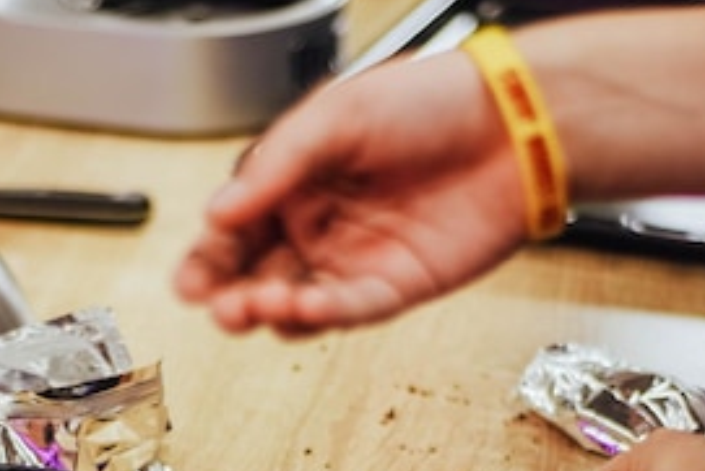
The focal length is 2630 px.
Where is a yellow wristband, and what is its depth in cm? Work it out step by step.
Location: (524, 128)
Edge pixels: (490, 27), (558, 232)
Apparent span = √((558 − 490)² + (232 − 27)²) = 216 px
Real span ≈ 7.3 cm
Distance = focal length × real span / apparent span = 2630 × 7.3 / 216 = 88.9 cm
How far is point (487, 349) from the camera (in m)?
1.171
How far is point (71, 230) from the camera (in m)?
1.278
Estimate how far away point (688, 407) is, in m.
1.048
